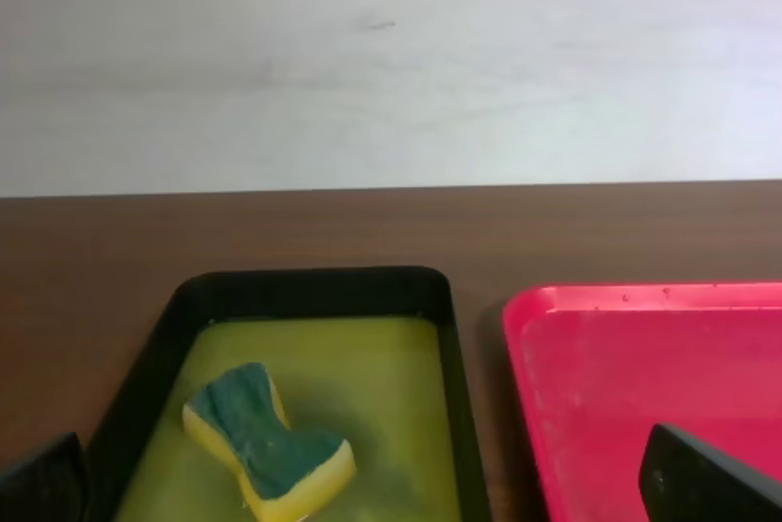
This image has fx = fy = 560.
Is the sponge left or right of the gripper, and by how much? -> 3.6 cm left
Along the approach vector, what's the offset from the TCP to the sponge? -> 12.3 cm
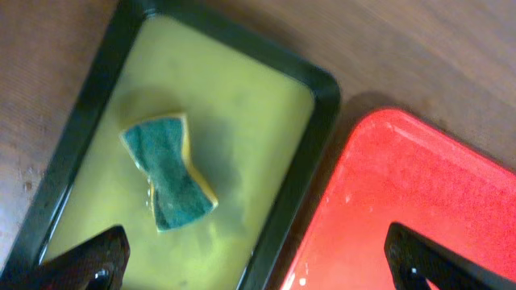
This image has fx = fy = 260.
Is the black tray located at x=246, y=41 left or right of the gripper, and by how much? -> 1.0 cm left
Along the approach vector, what's the offset from the TCP to the sponge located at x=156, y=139? -> 11.6 cm
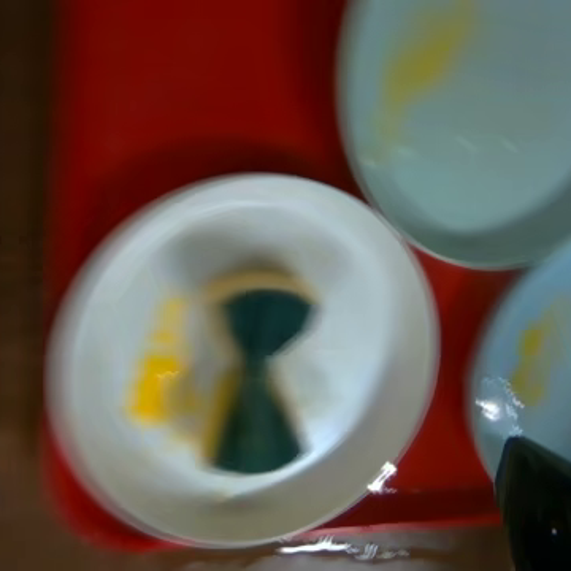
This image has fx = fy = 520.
Is the plate located at x=240, y=221 left or right of the gripper, and by how much? -> 0.3 cm left
Along the approach vector, what's the offset from the TCP to the plate located at x=240, y=221? -> 16.3 cm
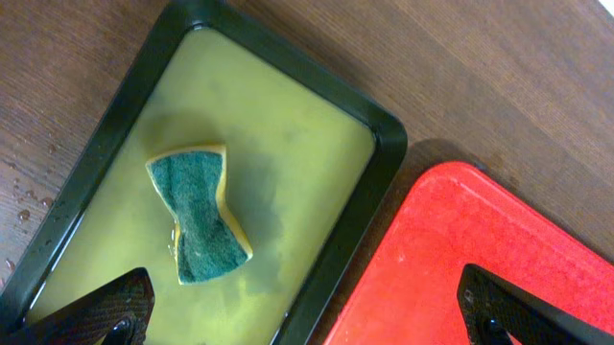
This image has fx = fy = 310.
Is the black tray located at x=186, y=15 left or right of the gripper, and by how much? -> 8.3 cm left
Along the approach vector, what's the offset from the TCP to the black tray? -> 16.8 cm
